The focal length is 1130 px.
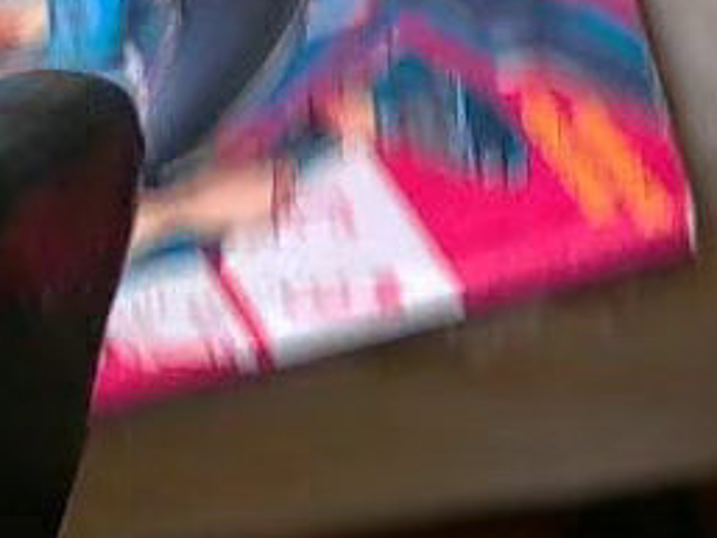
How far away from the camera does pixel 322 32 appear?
251 millimetres

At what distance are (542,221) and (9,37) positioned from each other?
137mm

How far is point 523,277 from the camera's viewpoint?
23.7 centimetres

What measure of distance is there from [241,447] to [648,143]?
4.82 inches

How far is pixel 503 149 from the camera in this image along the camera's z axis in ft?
0.783

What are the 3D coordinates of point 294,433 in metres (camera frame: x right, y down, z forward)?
(-0.015, 0.039, 0.274)

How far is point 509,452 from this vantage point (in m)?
0.270

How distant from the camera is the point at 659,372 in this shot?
0.252 meters

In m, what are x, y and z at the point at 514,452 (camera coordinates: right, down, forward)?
(0.037, 0.044, 0.270)

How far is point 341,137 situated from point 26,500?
0.177 meters

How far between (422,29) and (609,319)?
7.7cm

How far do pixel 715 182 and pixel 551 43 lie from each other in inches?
1.84

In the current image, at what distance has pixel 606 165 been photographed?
233 mm

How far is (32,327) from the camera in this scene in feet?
0.252

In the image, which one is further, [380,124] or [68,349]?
[380,124]

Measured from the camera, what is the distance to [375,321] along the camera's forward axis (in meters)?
0.247

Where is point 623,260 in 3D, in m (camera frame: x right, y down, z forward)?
(0.056, -0.002, 0.233)

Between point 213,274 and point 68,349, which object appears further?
point 213,274

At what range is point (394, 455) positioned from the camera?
0.274 metres

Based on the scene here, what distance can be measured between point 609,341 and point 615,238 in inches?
1.12
